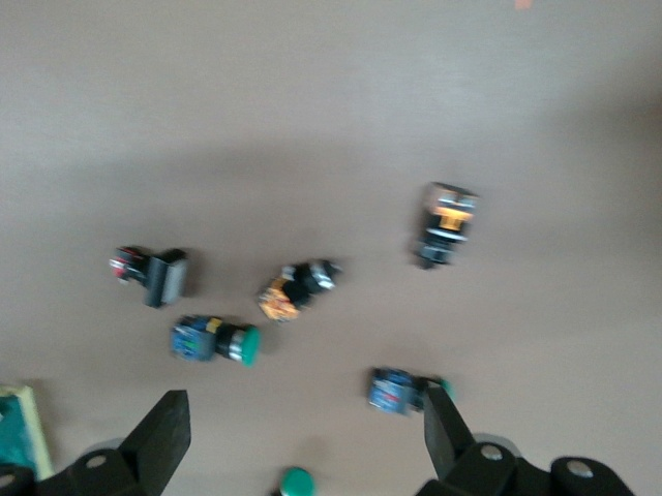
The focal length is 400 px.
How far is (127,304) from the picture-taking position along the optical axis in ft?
1.306

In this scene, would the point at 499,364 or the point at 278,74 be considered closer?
the point at 278,74

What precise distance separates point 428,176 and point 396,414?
0.257 meters

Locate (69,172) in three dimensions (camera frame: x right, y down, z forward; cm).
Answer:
(-24.0, -7.1, 36.1)

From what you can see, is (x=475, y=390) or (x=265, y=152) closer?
(x=265, y=152)

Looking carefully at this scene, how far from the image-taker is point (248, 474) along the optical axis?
0.459 m

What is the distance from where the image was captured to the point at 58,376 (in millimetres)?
423

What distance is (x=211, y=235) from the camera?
0.376 meters

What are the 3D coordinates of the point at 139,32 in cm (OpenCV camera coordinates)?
(-16.1, -18.0, 32.7)

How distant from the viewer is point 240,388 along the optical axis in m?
0.425

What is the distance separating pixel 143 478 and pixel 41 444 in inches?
17.86

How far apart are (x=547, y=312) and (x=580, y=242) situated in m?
0.075

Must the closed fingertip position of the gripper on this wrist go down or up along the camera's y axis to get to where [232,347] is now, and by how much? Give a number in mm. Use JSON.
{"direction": "down", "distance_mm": 33}

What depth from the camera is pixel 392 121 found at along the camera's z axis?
1.129 feet

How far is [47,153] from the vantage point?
356 millimetres

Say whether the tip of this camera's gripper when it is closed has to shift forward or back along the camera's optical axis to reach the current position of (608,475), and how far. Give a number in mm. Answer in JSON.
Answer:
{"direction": "back", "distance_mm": 71}

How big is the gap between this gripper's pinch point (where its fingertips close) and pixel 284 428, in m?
0.311

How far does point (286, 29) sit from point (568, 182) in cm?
27.9

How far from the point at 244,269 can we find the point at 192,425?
0.646ft

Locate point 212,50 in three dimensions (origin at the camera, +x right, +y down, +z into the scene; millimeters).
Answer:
(-100, -166, 330)

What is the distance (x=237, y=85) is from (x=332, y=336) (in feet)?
0.821

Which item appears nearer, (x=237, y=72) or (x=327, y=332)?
(x=237, y=72)

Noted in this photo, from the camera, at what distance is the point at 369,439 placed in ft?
1.451

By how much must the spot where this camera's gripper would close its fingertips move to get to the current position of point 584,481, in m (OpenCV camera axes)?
(0.068, -0.007, -0.073)

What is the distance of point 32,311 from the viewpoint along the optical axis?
0.402 metres
